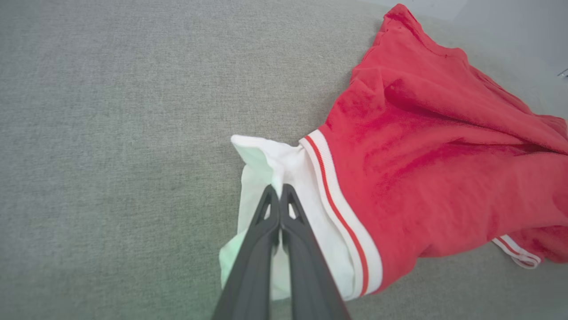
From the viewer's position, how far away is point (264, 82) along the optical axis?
19.7 cm

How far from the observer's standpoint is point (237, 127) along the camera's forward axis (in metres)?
0.172

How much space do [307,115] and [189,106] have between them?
3.83 inches

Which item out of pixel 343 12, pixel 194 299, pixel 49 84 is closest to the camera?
pixel 194 299

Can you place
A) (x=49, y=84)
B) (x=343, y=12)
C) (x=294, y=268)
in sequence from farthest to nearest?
(x=343, y=12)
(x=49, y=84)
(x=294, y=268)

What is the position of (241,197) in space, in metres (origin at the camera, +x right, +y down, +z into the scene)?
(-0.028, 0.031, 0.148)

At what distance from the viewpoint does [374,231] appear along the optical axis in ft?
0.430

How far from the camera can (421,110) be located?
21.0 cm

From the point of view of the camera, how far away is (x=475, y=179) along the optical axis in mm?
178

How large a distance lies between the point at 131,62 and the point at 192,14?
91 mm

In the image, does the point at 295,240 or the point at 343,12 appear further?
the point at 343,12

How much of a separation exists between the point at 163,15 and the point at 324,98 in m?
0.192

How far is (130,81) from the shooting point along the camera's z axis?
175 mm

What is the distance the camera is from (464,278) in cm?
16.1

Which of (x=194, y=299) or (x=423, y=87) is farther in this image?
(x=423, y=87)

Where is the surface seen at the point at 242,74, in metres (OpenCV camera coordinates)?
(-0.036, -0.071, 0.198)

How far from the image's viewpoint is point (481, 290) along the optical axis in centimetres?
16.0

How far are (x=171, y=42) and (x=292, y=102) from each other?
0.425 ft

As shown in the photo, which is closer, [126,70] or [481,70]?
[126,70]

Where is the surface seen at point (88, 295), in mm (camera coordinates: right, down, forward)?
(-110, 81, 116)

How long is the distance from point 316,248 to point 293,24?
24.9 centimetres

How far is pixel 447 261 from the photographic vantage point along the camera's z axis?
0.163m

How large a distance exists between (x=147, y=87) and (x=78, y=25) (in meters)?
0.116
